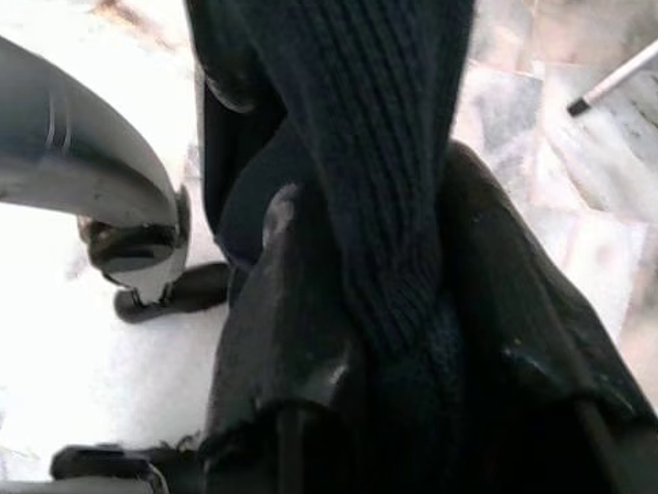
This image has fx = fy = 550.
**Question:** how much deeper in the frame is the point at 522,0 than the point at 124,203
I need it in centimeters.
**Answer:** Roughly 60.3 cm.

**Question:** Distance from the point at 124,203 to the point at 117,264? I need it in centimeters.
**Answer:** Looks like 8.9 cm.

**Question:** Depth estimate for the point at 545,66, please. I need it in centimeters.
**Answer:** About 95.6 cm.

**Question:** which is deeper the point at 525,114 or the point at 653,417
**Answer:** Farther: the point at 525,114

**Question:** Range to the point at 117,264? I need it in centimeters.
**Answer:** Roughly 46.2 cm.

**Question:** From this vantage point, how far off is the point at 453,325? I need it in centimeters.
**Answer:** 6.0 cm, roughly.

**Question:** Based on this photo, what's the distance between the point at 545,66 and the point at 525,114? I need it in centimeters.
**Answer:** My estimate is 11.0 cm.

